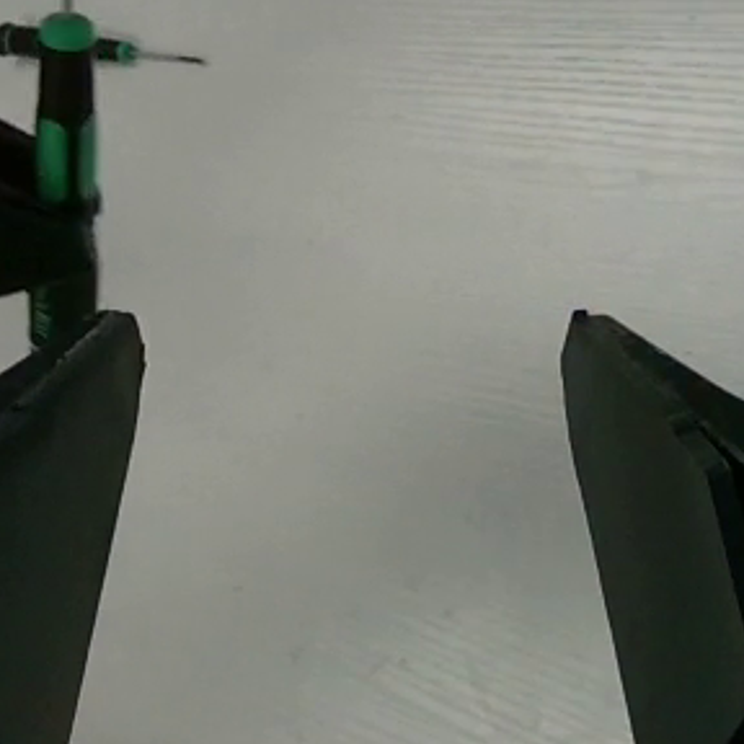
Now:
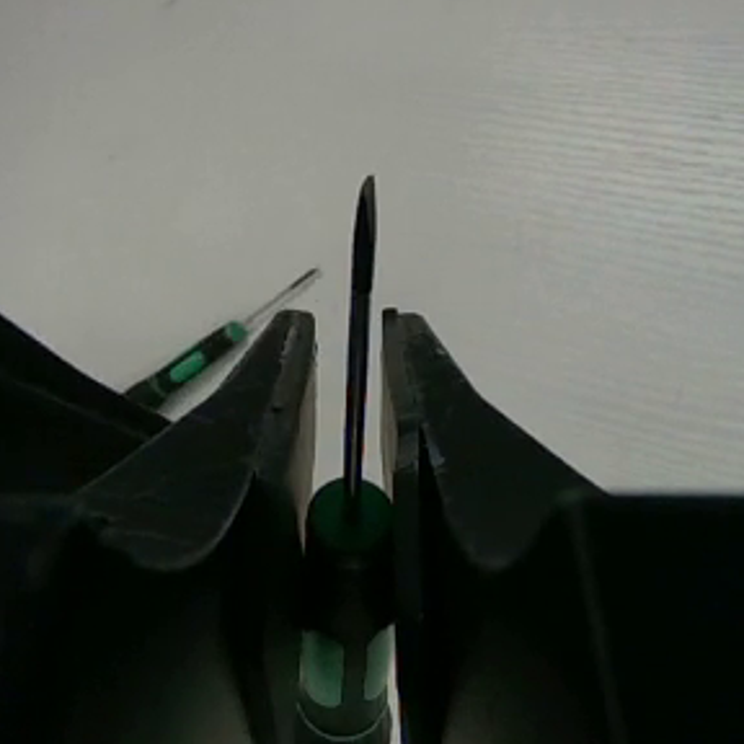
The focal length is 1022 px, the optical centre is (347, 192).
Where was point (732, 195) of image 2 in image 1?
[585, 45]
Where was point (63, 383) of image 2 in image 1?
moved
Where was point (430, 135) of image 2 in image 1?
[309, 21]
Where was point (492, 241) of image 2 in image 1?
[371, 113]
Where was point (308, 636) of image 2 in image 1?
moved
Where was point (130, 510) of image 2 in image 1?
on the gripper
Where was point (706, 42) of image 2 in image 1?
out of view
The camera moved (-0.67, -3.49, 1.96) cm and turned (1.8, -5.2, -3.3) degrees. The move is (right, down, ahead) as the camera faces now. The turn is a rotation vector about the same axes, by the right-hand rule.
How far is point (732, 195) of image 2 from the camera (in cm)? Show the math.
Match in image 1: (585, 45)
Lens distortion: small
Without the rotation = (585, 45) rotated by (-1.8, 5.2, 3.3) degrees = (691, 91)
Shift in y = 91 − 195 = -104 px
Pixels from centre = 91 − 192 = -101 px
Depth = (focal length × move down − pixels from centre × move ahead) / shift = (1022 × (-3.49) − (-101) × 1.96) / (-104) = (-3566.78 − (-197.96)) / (-104) = -3368.82 / (-104) = 32.4 cm
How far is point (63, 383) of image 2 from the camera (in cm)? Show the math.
Match in image 1: it moved, so can't triangulate
Estimated depth ≈ 16.3 cm
